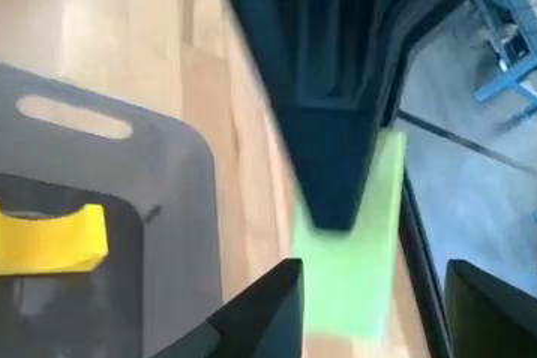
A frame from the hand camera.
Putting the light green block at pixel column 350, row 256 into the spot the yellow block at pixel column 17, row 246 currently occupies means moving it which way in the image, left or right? left
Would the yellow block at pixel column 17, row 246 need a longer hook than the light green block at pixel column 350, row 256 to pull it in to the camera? yes
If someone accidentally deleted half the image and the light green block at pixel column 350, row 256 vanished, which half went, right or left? right
